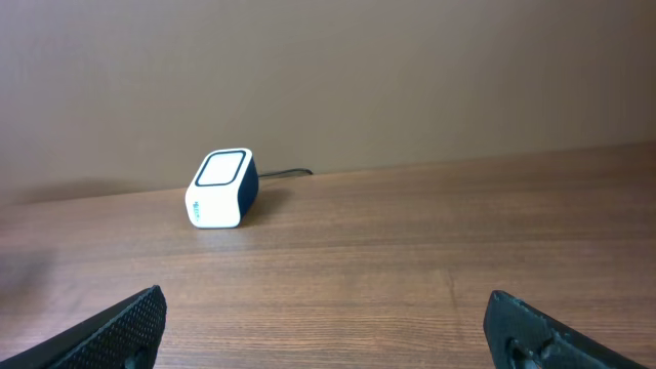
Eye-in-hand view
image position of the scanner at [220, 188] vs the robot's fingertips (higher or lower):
higher
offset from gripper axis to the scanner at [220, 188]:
left 16.0 cm / down 14.4 cm
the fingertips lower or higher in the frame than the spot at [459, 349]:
higher
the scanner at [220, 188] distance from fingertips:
43.7 cm
